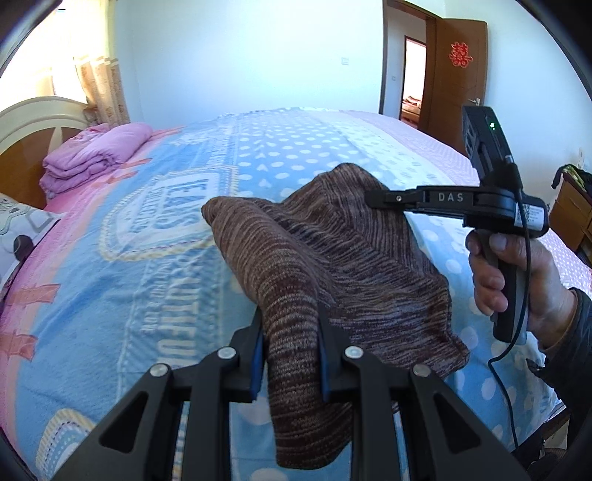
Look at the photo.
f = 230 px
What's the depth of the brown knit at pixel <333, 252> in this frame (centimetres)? Roughly 18.1 centimetres.
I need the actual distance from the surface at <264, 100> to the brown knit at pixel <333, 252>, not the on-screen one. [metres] I get 2.183 metres.
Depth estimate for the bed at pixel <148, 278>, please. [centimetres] The depth is 26.7 centimetres.
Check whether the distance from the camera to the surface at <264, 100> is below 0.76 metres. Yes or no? No.
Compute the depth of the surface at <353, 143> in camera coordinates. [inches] Estimated at 25.3 inches.
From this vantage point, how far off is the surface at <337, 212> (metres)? The camera is 0.206 metres from the surface at <337, 212>.
